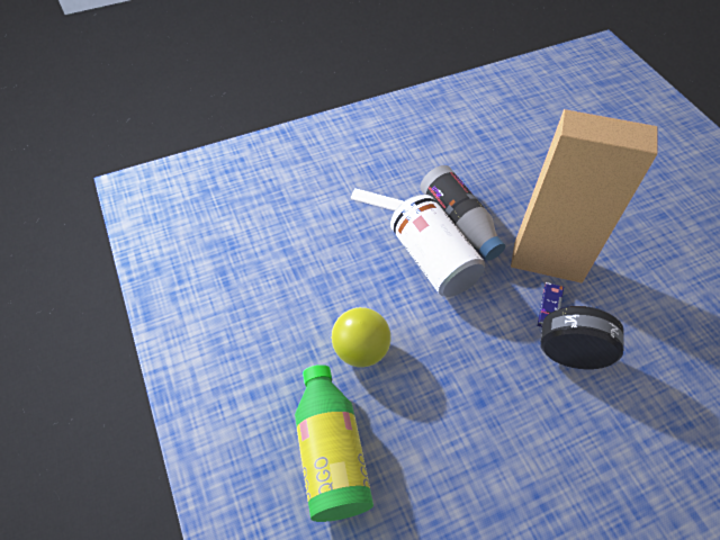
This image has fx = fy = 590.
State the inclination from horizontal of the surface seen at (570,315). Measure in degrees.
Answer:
Roughly 32°.
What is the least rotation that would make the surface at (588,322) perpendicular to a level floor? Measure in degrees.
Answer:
Roughly 83°.
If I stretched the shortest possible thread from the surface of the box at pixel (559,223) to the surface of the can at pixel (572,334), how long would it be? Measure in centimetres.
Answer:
Roughly 9 cm.
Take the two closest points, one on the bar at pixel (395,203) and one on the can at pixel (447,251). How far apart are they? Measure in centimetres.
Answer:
Roughly 2 cm.
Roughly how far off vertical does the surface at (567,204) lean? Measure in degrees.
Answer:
Roughly 0°.
